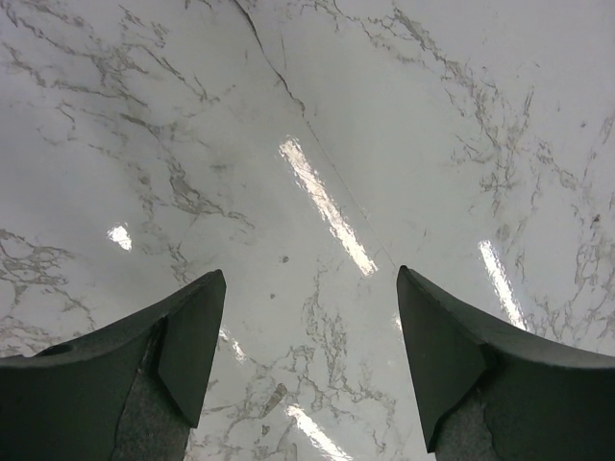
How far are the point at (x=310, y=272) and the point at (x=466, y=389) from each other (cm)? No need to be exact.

about 14 centimeters

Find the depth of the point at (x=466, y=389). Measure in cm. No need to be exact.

about 8 centimeters

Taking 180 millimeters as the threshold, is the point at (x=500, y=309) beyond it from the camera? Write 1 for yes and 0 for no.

1

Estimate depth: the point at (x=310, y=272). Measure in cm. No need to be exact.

about 22 centimeters

